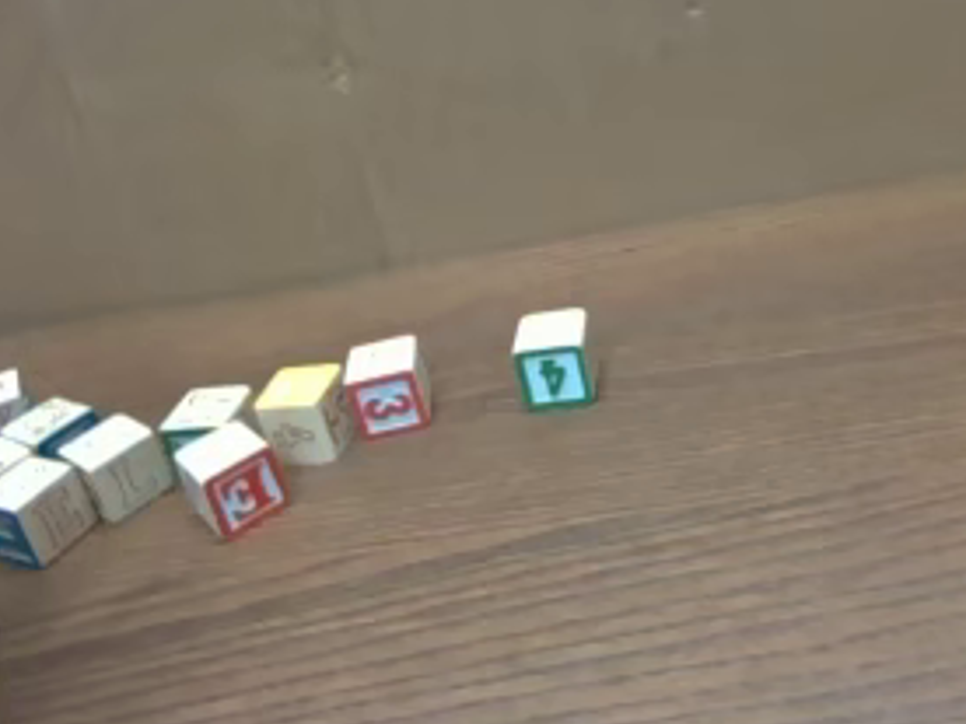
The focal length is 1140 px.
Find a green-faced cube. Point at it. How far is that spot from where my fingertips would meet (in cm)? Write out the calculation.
Where the fingertips would meet: at (586, 660), depth ≈ 9.5 cm
Green-faced cube: at (554, 375), depth ≈ 47.6 cm
Ahead = object depth − fingertip depth = 47.6 − 9.5 = 38.1 cm
Right of the fingertips ≈ -1.4 cm
Down from the fingertips ≈ 2.1 cm
Total distance = √(ahead² + right² + down²) = √(38.1² + (-1.4)² + 2.1²) = 38.2 cm
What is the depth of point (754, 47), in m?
0.595
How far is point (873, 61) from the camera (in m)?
0.599
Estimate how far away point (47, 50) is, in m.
0.604
